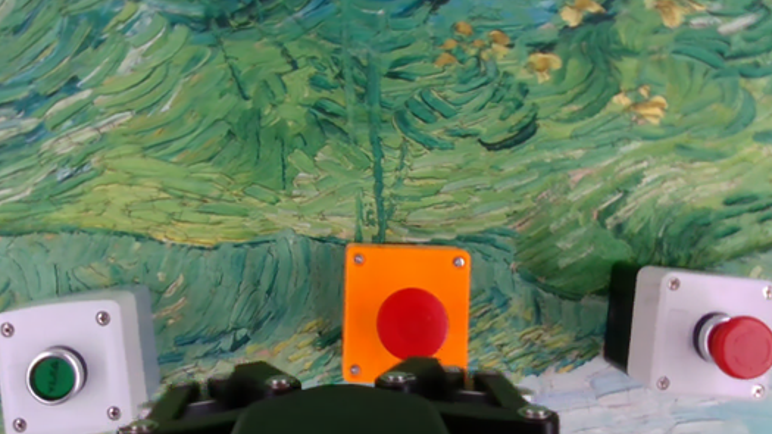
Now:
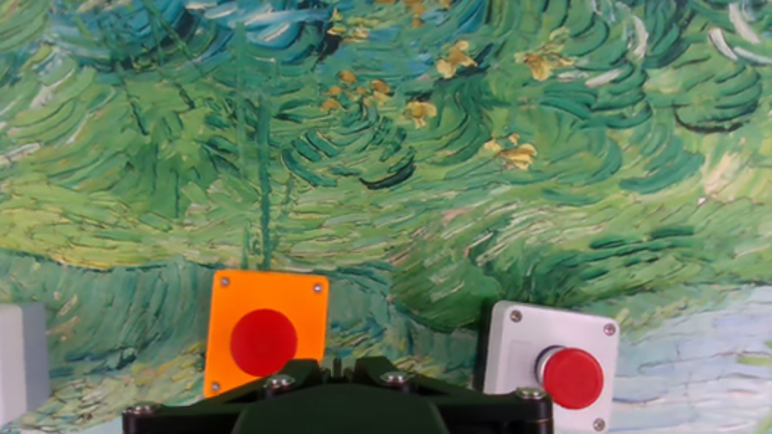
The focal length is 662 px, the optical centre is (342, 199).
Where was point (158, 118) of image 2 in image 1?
[259, 81]
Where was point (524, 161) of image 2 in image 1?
[655, 114]
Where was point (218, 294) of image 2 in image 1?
[353, 273]
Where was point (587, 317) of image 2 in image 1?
[745, 281]
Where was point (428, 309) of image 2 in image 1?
[556, 276]
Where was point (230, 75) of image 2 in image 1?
[335, 31]
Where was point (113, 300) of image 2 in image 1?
[222, 279]
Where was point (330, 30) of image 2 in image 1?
out of view
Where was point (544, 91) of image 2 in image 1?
[676, 39]
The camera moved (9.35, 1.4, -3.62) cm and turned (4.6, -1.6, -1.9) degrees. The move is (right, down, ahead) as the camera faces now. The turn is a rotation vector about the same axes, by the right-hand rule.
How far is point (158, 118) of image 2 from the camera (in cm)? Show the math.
Match in image 1: (259, 81)
Lens distortion: small
Without the rotation = (259, 81) rotated by (-4.6, 1.6, 1.9) degrees = (282, 133)
Shift in x = 282 - 158 = 124 px
Pixels from centre = 282 - 342 = -60 px
Depth = (focal length * move right - pixels from centre * move ahead) / shift = (662 * 9.35 - (-60) * (-3.62)) / 124 = (6189.7 - 217.2) / 124 = 5972.5 / 124 = 48.2 cm
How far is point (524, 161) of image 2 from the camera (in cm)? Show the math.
Match in image 1: (655, 114)
Lens distortion: small
Without the rotation = (655, 114) rotated by (-4.6, 1.6, 1.9) degrees = (678, 178)
Shift in x = 678 - 524 = 154 px
Pixels from centre = 678 - 342 = 336 px
Depth = (focal length * move right - pixels from centre * move ahead) / shift = (662 * 9.35 - 336 * (-3.62)) / 154 = (6189.7 - (-1216.32)) / 154 = 7406.02 / 154 = 48.1 cm
